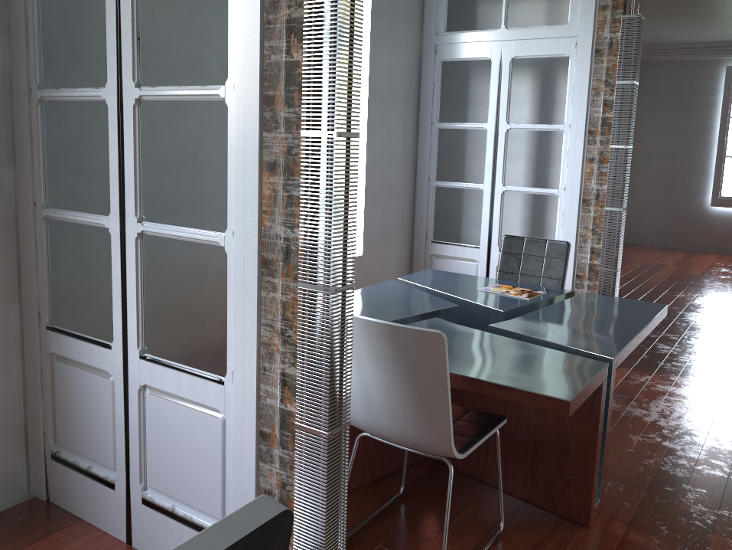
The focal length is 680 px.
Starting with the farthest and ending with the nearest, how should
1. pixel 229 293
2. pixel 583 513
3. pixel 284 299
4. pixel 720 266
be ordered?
pixel 720 266 > pixel 583 513 > pixel 229 293 > pixel 284 299

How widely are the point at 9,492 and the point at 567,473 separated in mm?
2237

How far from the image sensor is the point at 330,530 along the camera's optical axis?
6.26 feet

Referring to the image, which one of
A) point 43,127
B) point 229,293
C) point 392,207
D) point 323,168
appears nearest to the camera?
point 323,168

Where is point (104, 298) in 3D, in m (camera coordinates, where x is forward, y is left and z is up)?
(2.40, 0.92, -0.08)

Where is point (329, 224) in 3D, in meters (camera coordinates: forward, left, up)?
(1.72, 0.09, 0.13)

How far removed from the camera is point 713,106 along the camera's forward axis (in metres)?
9.71

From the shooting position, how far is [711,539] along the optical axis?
2662 mm

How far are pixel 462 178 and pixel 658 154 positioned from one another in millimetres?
6212

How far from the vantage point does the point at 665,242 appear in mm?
10347

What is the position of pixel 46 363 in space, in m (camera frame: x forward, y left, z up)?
(2.64, 1.24, -0.34)

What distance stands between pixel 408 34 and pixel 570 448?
3223 mm

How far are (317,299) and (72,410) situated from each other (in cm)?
136

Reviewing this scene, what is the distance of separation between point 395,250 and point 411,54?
4.71ft

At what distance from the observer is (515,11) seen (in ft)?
16.0

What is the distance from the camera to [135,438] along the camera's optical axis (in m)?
2.38

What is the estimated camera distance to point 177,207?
2.12m

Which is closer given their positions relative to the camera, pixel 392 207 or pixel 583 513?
pixel 583 513

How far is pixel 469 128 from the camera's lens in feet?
15.9

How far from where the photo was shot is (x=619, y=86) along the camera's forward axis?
13.8 feet

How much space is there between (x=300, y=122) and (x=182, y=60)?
0.52 m

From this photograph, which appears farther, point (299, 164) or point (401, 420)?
point (401, 420)

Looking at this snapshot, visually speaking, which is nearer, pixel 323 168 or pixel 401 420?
pixel 323 168
